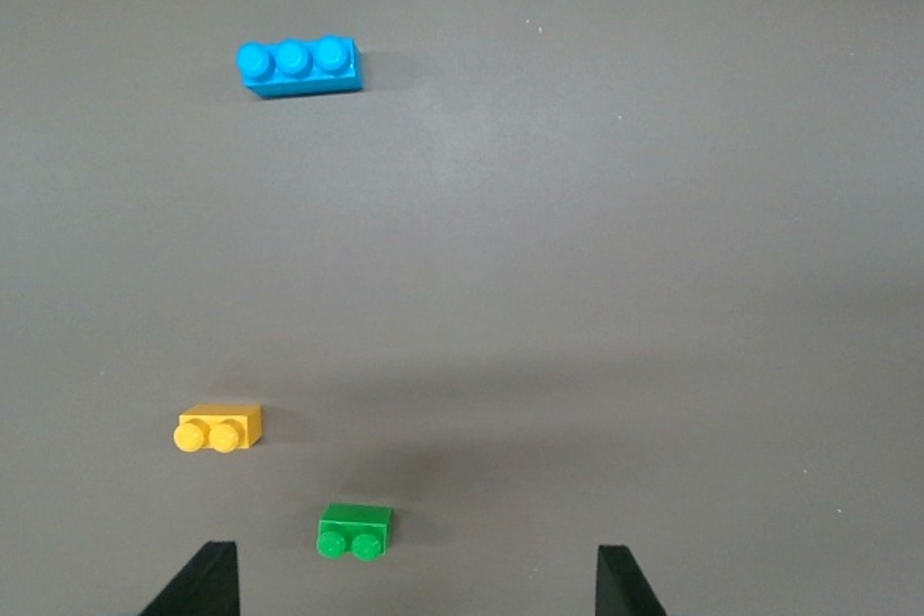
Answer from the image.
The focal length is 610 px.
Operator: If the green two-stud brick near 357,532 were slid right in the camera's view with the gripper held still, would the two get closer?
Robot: Yes
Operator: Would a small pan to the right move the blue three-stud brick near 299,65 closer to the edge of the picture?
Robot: Yes
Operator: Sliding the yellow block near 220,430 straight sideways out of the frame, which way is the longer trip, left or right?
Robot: Right
